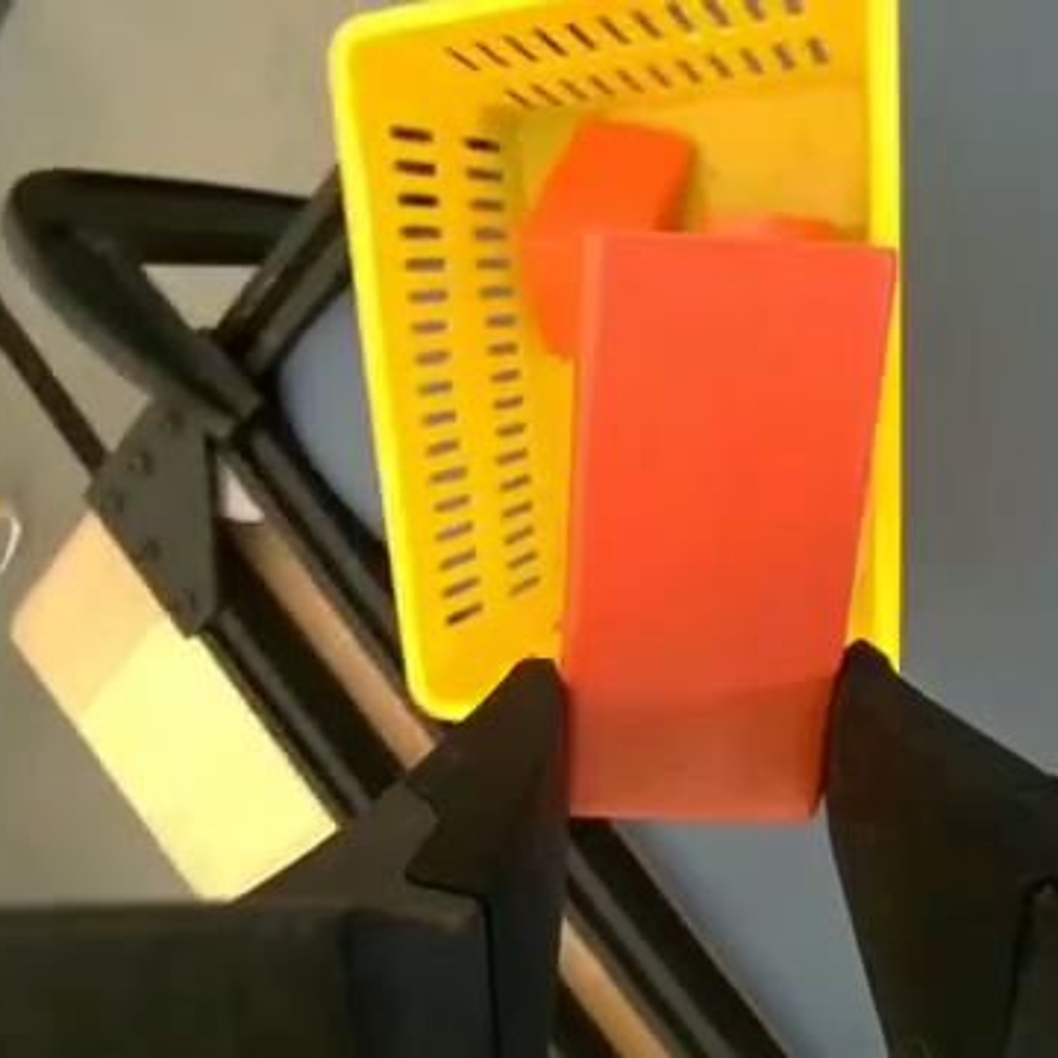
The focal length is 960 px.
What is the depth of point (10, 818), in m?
1.88
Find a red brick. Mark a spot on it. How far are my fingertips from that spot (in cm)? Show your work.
Where the fingertips would meet: at (713, 704), depth ≈ 11.0 cm
Red brick: at (724, 515), depth ≈ 9.8 cm
Forward = object depth − fingertip depth = 9.8 − 11.0 = -1.2 cm
Right of the fingertips ≈ 0.0 cm
Down from the fingertips ≈ -2.1 cm
Straight-line distance = √(forward² + right² + down²) = √((-1.2)² + 0.0² + (-2.1)²) = 2.4 cm
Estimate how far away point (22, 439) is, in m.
1.63
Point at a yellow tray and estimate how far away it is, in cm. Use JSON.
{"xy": [392, 412], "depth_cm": 21.5}
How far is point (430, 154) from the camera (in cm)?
21.6
